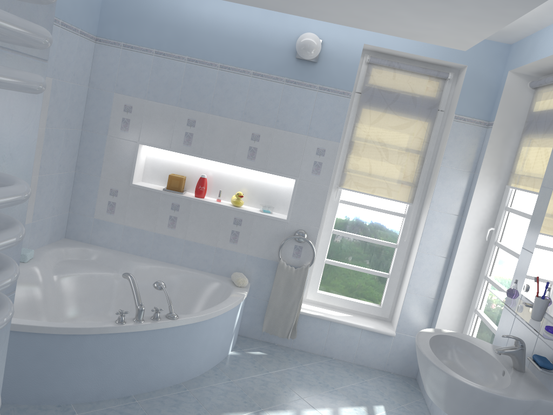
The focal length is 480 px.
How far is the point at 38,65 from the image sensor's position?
63cm

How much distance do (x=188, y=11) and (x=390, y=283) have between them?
262 cm

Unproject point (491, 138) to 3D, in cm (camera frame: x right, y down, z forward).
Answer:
(152, -49, 339)

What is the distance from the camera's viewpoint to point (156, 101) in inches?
144

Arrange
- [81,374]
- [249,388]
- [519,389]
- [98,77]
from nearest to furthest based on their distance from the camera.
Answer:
[519,389] → [81,374] → [249,388] → [98,77]

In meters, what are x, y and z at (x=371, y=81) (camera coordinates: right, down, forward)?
(0.73, -0.96, 3.67)

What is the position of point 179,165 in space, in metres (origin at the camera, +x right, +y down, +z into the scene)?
(-0.79, -0.34, 3.91)

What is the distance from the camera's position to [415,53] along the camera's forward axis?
11.3ft

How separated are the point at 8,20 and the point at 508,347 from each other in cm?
231

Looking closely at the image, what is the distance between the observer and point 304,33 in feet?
11.5

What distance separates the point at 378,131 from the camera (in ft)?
12.2

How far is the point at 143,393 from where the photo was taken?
9.19 ft

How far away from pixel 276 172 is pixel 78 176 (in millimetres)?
1580

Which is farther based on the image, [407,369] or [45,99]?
[407,369]

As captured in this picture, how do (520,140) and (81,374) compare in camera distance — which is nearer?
(81,374)

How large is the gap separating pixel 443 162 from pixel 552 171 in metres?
1.16

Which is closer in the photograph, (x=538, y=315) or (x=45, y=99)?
(x=538, y=315)

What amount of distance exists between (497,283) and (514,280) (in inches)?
28.8

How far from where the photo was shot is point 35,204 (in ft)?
11.0

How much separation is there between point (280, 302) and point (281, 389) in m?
0.72

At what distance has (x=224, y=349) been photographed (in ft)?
11.1

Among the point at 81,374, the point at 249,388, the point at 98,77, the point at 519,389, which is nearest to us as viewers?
the point at 519,389

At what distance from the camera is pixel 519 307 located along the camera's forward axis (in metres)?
2.19
